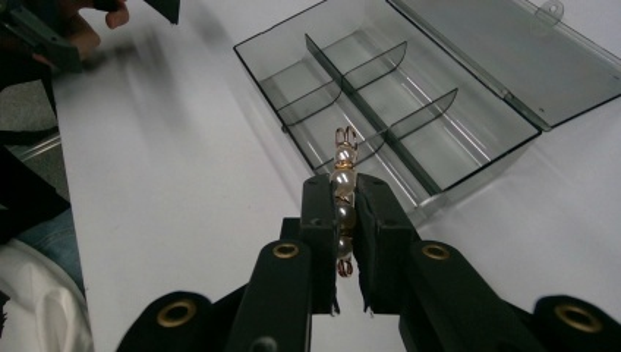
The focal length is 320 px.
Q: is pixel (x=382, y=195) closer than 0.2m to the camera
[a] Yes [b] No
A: [a]
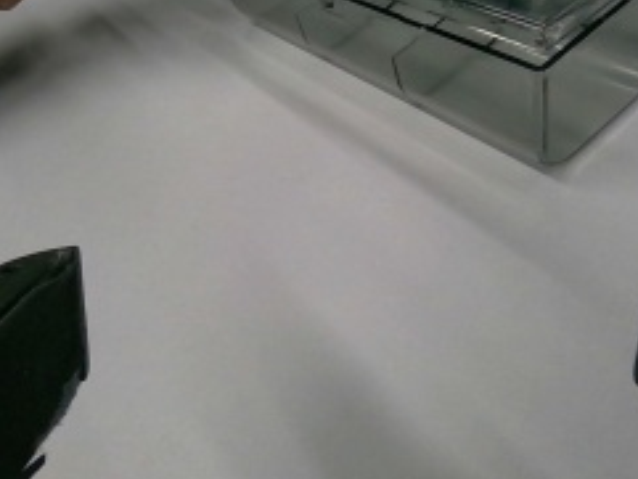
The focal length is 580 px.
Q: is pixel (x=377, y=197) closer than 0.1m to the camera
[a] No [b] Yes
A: [a]
